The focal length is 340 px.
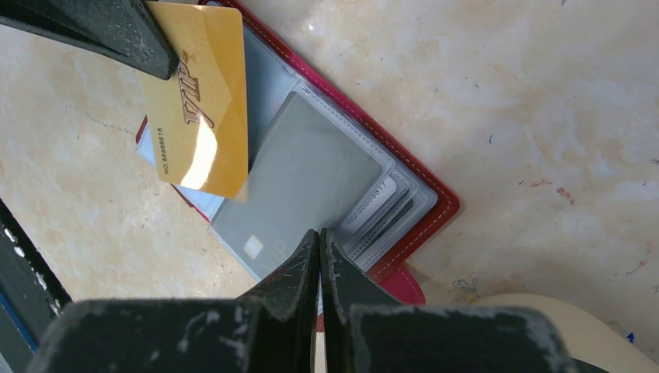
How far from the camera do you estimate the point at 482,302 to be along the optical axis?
0.14 metres

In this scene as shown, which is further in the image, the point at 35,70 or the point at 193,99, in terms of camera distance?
the point at 35,70

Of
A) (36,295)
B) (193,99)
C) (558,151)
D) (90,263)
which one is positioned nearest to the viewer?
(558,151)

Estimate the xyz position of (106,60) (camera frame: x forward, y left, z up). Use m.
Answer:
(0.202, 0.136, 0.078)

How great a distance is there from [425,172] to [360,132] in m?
0.03

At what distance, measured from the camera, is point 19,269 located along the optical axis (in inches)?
11.36

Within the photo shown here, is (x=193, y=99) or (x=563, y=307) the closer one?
(x=563, y=307)

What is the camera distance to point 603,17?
114 millimetres

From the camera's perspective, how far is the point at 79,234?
0.25 meters

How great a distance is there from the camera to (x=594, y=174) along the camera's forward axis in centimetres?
12.4

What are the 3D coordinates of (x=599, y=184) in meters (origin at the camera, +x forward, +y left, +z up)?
(0.124, -0.101, 0.002)

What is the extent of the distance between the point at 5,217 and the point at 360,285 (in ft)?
1.13

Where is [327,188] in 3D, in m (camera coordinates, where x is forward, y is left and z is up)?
(0.146, 0.001, 0.000)

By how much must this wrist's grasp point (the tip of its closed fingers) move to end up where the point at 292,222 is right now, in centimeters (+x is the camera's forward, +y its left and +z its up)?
(0.7, 1.3, 0.5)

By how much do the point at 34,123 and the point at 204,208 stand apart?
0.17m

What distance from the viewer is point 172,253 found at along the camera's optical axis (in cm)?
21.6

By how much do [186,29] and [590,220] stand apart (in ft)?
0.57

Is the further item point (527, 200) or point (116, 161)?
point (116, 161)

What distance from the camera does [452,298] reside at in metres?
0.15

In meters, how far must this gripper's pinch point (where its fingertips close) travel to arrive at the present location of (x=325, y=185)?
0.02

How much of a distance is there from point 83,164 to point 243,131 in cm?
15.5

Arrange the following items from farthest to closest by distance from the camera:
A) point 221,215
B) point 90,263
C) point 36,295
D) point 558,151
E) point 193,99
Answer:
point 36,295 → point 90,263 → point 221,215 → point 193,99 → point 558,151

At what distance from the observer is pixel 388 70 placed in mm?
143

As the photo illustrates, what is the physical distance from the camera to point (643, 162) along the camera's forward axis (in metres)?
0.12

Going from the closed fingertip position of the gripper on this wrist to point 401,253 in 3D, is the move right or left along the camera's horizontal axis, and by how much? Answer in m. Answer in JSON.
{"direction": "right", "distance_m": 0.036}

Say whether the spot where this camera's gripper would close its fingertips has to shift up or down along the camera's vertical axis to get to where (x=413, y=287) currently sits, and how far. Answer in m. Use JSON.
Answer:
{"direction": "down", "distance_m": 0.025}

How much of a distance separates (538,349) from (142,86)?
17.3 cm
